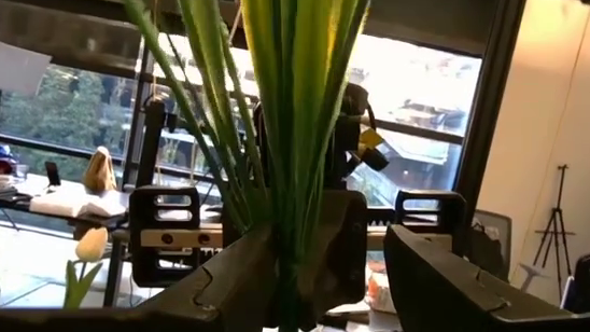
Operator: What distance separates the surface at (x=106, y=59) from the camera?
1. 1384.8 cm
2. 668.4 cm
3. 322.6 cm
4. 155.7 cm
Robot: 3. 322.6 cm
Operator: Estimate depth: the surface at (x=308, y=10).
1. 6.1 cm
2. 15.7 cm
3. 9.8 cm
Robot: 3. 9.8 cm
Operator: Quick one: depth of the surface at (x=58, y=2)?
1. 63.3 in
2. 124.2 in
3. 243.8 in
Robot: 2. 124.2 in
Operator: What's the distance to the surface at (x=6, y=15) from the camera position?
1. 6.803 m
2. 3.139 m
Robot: 2. 3.139 m
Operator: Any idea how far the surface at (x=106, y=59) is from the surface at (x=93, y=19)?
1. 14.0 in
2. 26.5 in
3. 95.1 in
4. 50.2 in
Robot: 1. 14.0 in
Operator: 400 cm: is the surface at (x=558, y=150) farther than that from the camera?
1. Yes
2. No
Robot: 2. No
